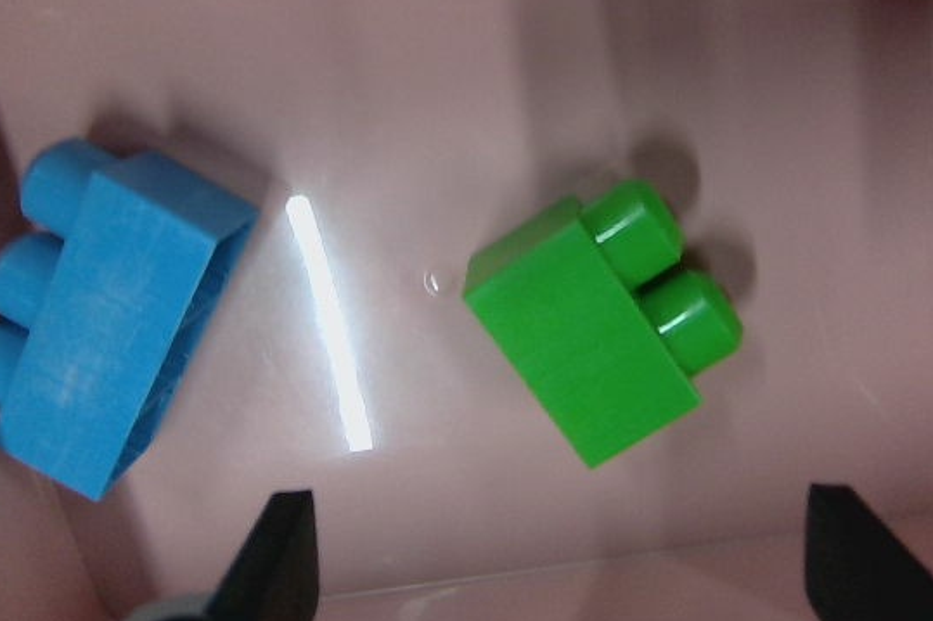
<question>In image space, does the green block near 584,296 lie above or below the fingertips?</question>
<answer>In the 2D image, the green block near 584,296 is above the fingertips.</answer>
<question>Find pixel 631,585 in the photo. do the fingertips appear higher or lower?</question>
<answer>In the photo, the fingertips appear higher than pixel 631,585.</answer>
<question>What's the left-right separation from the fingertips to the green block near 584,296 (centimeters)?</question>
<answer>Estimate: 1.2 centimeters right.</answer>
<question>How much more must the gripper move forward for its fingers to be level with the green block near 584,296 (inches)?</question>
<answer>Estimated 2.4 inches.</answer>
